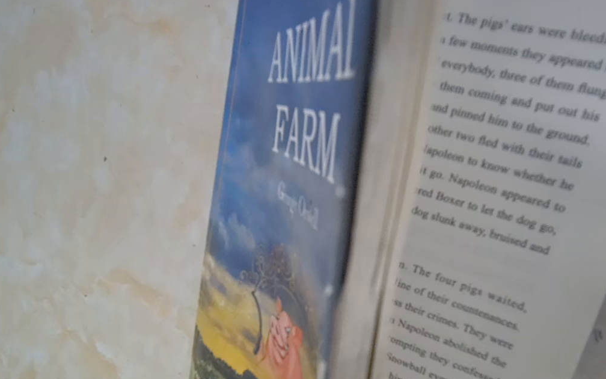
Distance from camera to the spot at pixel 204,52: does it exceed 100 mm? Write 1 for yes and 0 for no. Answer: 1
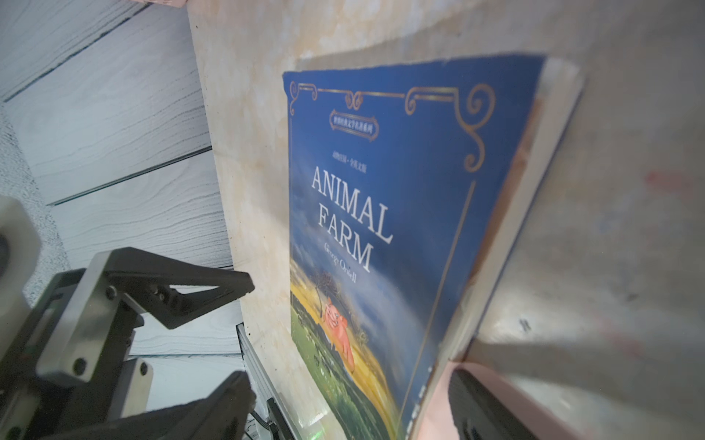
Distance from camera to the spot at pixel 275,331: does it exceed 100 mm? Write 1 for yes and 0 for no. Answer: 1
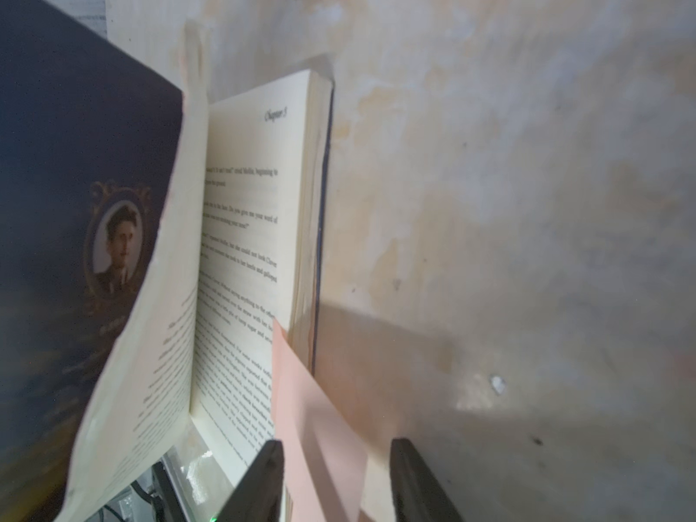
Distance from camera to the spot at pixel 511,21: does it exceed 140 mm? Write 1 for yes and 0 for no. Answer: 0
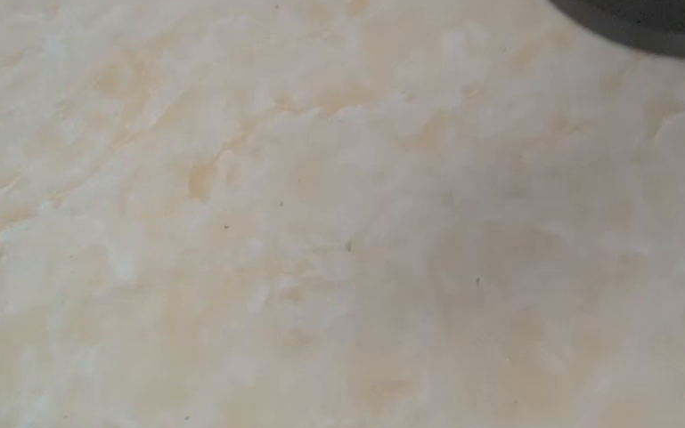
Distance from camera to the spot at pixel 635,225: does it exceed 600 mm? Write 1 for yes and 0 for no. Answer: 0
